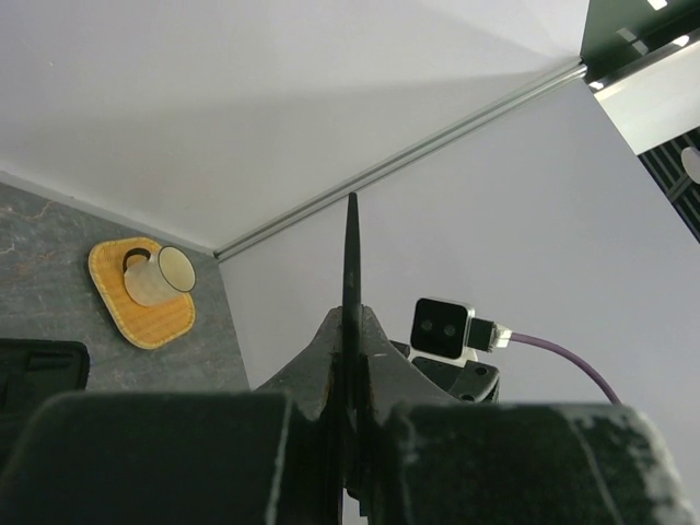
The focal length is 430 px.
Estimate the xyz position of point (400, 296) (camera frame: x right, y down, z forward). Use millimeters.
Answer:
(97, 71, 932)

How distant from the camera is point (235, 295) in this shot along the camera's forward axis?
41.94 inches

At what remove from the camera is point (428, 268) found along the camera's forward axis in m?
0.925

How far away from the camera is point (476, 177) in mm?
930

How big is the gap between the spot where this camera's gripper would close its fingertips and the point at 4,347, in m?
0.524

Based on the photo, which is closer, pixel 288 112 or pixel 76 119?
pixel 76 119

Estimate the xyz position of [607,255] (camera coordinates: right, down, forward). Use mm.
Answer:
(475, -17, 804)

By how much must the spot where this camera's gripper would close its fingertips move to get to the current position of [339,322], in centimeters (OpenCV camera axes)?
(-0.3, -0.2, -2.3)

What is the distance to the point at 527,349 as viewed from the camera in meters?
0.814

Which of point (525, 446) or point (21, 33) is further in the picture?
point (21, 33)

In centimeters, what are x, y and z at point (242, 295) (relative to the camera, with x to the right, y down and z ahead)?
(-28.4, 7.9, 106.6)

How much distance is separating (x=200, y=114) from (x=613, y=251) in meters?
0.775

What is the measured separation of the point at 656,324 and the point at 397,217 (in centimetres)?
53.7

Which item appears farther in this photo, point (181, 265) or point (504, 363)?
point (504, 363)

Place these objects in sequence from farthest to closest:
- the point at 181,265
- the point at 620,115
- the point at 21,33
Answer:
the point at 620,115 → the point at 181,265 → the point at 21,33

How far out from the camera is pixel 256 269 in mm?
1071

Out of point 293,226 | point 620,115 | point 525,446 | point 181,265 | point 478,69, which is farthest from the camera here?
point 620,115

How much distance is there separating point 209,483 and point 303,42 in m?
0.695

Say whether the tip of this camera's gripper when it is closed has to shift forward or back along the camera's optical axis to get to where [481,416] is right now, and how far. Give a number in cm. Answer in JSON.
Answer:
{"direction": "back", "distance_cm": 11.6}

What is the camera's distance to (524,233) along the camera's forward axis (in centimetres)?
86.9

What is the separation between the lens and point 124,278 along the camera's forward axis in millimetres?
733

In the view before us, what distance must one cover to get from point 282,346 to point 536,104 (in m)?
0.779

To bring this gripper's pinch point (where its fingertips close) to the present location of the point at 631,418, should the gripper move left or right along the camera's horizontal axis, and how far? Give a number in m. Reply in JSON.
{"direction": "right", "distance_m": 0.024}

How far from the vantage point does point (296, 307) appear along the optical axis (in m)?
1.011

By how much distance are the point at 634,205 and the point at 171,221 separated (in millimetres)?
933

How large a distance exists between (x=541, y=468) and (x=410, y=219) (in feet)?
3.101

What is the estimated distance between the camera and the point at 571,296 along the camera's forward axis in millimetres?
810
